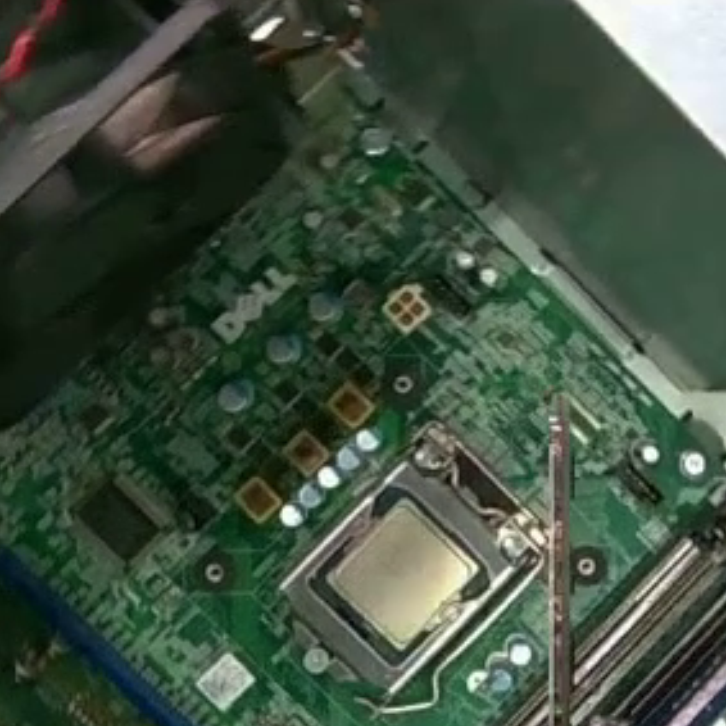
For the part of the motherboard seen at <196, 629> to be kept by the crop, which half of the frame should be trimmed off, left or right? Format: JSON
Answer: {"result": "right"}
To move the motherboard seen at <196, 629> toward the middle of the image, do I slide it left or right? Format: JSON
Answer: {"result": "right"}
